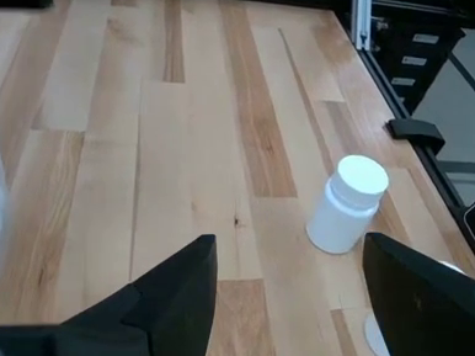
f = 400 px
What width must the gripper clear to close on the bottle at column 356, row 186 (mm)? 37 mm
Roughly how long would you say the bottle at column 356, row 186 is (mm)? 76 mm
In this picture, how far from the camera is the bottle at column 356, row 186 (mm)? 258 mm
